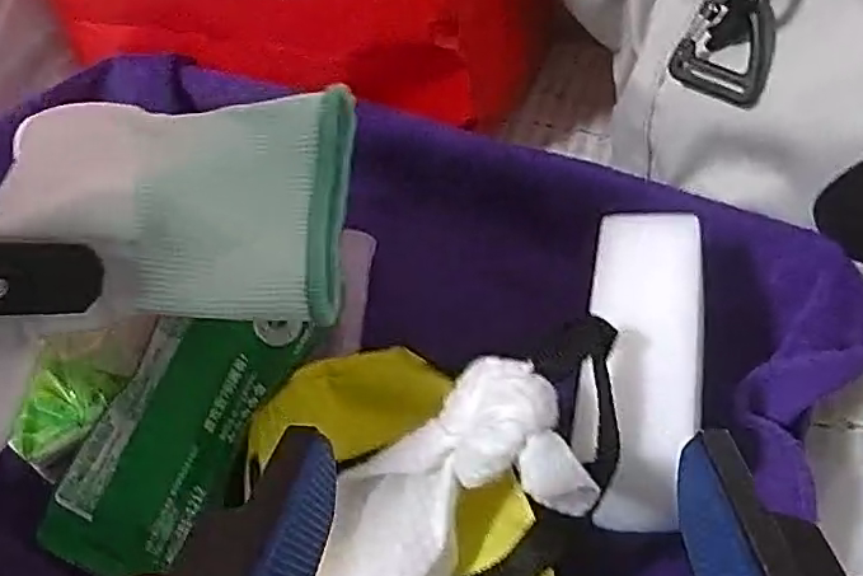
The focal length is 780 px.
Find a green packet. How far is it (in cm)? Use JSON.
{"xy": [162, 450], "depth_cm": 21.9}
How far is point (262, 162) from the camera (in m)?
0.21
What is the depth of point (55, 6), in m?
0.34
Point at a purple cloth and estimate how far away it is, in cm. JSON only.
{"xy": [487, 233], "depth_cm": 29.0}
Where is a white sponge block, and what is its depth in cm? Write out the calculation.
Pixel: (650, 256)
Opposite edges: (647, 215), (647, 532)
Size in the image = 532 - 215 = 317 px
Actual size ≈ 9.1 cm
Depth = focal length · actual size / size in the image = 780 · 9.1 / 317 = 22.4 cm
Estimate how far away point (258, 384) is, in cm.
24.3
